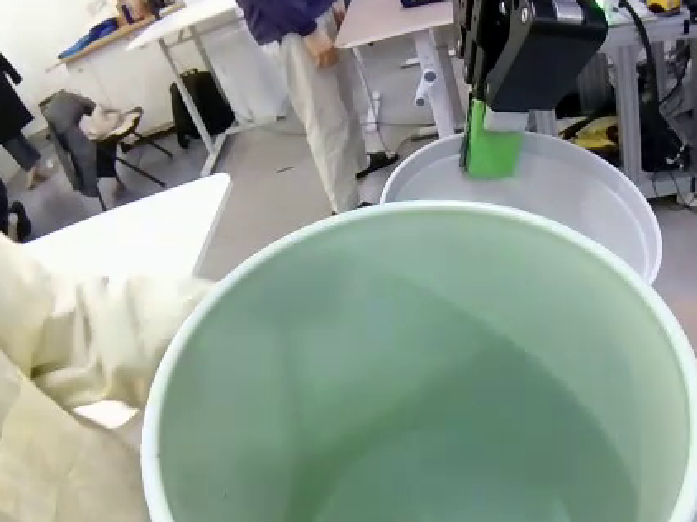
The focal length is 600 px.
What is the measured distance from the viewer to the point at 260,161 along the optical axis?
3161mm

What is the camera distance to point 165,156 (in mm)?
3694

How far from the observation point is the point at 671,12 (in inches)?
59.90

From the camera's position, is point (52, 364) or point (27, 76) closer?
point (52, 364)

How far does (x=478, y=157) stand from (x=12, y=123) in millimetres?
4889

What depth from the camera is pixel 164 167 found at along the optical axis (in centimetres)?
355.7

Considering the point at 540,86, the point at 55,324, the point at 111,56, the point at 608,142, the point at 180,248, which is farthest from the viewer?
the point at 111,56

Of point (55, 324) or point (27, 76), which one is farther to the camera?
point (27, 76)

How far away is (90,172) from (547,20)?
339.8 centimetres

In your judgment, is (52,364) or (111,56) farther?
(111,56)

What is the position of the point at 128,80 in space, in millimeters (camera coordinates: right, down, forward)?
(-1437, -1174, 3602)

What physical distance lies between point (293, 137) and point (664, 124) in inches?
77.06

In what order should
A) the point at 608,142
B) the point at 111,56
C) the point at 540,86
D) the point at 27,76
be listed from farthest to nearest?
the point at 27,76, the point at 111,56, the point at 608,142, the point at 540,86

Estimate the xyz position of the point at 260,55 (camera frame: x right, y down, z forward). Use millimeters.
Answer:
(-524, -1182, 3309)

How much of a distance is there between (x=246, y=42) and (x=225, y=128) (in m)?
0.590

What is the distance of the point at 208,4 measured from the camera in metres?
2.892

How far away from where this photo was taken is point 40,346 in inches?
19.17

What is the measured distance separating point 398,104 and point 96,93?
203.0 centimetres

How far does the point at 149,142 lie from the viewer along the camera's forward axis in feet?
12.731

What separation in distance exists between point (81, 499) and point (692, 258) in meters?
1.902

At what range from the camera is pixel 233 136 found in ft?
11.640

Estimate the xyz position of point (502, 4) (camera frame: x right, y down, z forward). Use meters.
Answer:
(0.059, -0.104, 0.220)

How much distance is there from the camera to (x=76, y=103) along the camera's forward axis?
10.522 ft
